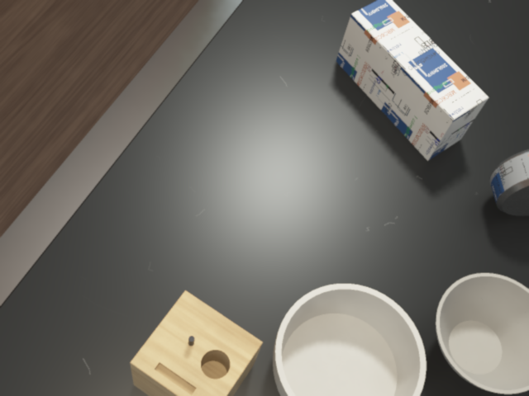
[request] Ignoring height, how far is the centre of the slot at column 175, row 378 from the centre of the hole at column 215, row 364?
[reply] approximately 3.2 cm
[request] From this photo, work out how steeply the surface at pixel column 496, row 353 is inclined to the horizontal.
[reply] approximately 0°
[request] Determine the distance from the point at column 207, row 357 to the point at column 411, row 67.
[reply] approximately 34.0 cm
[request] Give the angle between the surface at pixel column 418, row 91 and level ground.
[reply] approximately 89°
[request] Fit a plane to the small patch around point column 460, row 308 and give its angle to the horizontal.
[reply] approximately 59°
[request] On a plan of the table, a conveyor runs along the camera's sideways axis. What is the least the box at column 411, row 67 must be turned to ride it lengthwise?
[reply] approximately 53°
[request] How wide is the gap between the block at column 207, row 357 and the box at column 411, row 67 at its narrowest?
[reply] approximately 28.1 cm
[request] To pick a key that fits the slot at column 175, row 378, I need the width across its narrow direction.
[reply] approximately 0.7 cm
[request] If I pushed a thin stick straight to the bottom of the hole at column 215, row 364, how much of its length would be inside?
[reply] approximately 3.3 cm
